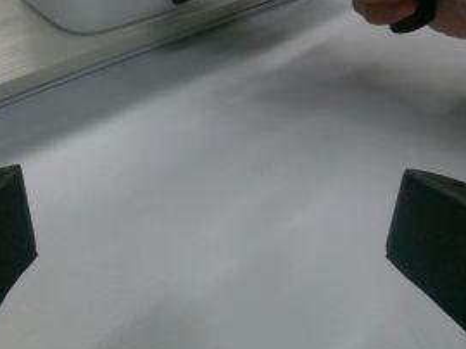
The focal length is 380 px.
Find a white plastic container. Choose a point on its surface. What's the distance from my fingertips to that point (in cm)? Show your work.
Where the fingertips would meet: at (218, 196), depth: about 11.2 cm
White plastic container: at (88, 7), depth: about 22.6 cm
Ahead = object depth - fingertip depth = 22.6 - 11.2 = 11.4 cm
Right of the fingertips: about -6.8 cm
Down from the fingertips: about -11.3 cm
Total distance = sqrt(ahead^2 + right^2 + down^2) = sqrt(11.4^2 + (-6.8)^2 + (-11.3)^2) = 17.4 cm
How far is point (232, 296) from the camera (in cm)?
15.1
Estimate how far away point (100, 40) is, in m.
0.238
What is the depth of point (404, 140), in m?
0.220
